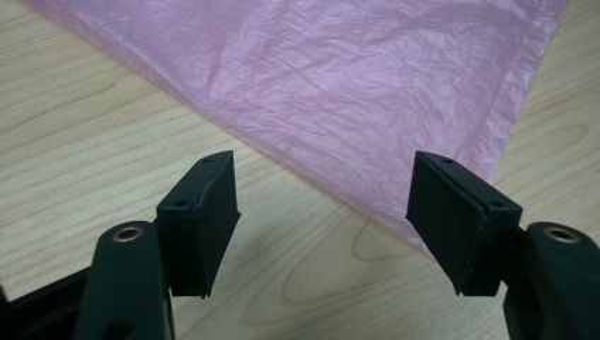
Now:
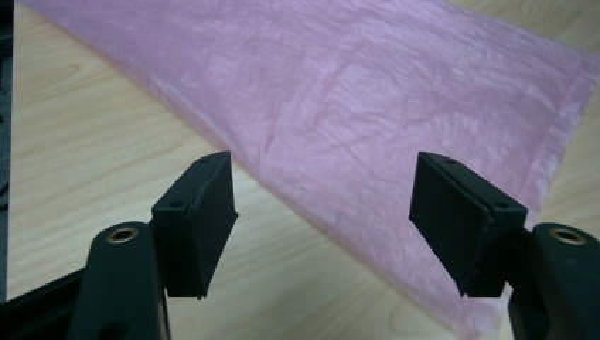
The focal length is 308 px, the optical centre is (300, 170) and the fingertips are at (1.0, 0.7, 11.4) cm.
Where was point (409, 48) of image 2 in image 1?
out of view
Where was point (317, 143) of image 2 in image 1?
[268, 71]
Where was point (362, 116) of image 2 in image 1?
[318, 41]
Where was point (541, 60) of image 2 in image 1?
out of view
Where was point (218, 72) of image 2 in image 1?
[156, 6]
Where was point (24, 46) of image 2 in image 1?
out of view
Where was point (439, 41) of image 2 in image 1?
out of view
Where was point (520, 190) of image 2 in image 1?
[493, 103]
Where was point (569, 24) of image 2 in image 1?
out of view
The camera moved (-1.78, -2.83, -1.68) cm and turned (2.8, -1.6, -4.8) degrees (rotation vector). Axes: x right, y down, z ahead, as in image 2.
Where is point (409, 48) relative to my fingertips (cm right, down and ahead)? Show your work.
Match in image 1: out of view, so can't triangulate
Depth by eye ≈ 22.0 cm
Right of the camera = (x - centre x) · depth / focal length = (409 - 300) · 22.0 / 308 = 7.8 cm
Down from the camera = (y - centre y) · depth / focal length = (48 - 170) · 22.0 / 308 = -8.7 cm
Offset = (right, down, depth) - fingertips = (7.8, -8.7, 22.0) - (1.0, 0.7, 11.4) = (6.8, -9.4, 10.6) cm
Would the fingertips close on that exact spot? no
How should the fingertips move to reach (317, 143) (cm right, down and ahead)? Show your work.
Match in image 1: (268, 71)
Lens distortion: small
Without the rotation = (268, 71) rotated by (-2.8, 1.6, 4.8) degrees = (285, 86)
Parallax in y = 86 - 143 = -57 px
Pixels from centre = 86 - 170 = -84 px
Depth = (focal length · move down - pixels from centre · move ahead) / parallax = (308 · (-2.83) - (-84) · (-1.68)) / (-57) = (-871.64 - 141.12) / (-57) = -1012.76 / (-57) = 17.8 cm
Right of the camera = (x - centre x) · depth / focal length = (317 - 300) · 17.8 / 308 = 1.0 cm
Down from the camera = (y - centre y) · depth / focal length = (143 - 170) · 17.8 / 308 = -1.6 cm
Offset = (right, down, depth) - fingertips = (1.0, -1.6, 17.8) - (1.0, 0.7, 11.4) = (0.0, -2.3, 6.4) cm
Would the fingertips close on that exact spot? no
